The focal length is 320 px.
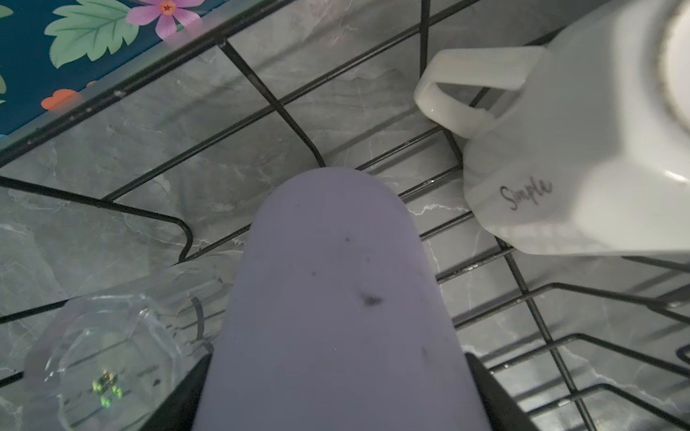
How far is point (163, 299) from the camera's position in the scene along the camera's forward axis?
5.22 inches

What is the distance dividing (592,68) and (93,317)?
167mm

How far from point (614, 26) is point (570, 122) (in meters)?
0.021

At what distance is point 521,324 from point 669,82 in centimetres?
15.9

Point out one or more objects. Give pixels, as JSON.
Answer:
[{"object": "lilac tumbler", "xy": [340, 322]}, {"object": "clear glass", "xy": [100, 372]}]

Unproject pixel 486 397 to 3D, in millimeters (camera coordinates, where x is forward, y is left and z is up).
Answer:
(83, -35, -42)

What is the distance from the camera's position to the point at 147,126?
9.61 inches

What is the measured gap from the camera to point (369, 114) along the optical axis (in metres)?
0.214

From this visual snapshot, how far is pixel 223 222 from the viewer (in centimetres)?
22.9

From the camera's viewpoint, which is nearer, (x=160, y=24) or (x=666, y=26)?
(x=666, y=26)

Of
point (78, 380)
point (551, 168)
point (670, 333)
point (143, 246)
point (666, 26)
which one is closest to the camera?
point (666, 26)

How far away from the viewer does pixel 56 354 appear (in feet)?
0.377

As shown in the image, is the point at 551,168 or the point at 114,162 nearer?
the point at 551,168

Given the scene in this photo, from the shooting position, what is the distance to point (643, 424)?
183mm

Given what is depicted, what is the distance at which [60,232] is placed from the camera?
0.813 ft

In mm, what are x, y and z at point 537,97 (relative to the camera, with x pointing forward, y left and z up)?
(91, -57, 33)

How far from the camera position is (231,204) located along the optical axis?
0.229 meters
